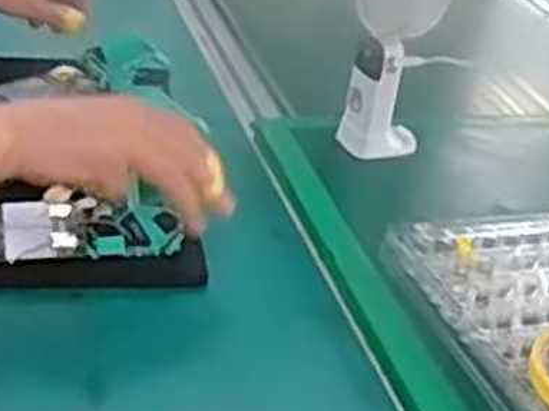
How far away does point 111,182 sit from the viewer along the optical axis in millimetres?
646

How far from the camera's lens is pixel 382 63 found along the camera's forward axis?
813mm

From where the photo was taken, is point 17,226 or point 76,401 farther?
point 17,226

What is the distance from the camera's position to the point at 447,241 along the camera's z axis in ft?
2.401

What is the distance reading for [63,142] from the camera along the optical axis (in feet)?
2.052

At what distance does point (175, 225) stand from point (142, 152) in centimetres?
7.7

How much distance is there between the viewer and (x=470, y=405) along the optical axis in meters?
0.600

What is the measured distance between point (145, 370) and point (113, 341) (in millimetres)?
32

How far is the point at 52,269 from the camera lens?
69.1 cm

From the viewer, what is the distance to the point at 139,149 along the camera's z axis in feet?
2.113

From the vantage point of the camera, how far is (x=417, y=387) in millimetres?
618

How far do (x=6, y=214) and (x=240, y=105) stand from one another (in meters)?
0.282

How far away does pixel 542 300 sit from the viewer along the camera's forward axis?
690mm

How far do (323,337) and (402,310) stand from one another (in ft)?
0.176

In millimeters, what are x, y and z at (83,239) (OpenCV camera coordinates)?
(-127, 23, 701)

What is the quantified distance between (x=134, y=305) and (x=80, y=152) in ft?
0.379

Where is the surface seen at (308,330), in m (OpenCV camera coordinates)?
(0.021, 0.078, 0.673)

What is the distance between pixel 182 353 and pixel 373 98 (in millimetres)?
289

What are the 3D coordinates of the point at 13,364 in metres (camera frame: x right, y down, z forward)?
(-0.150, 0.091, 0.607)
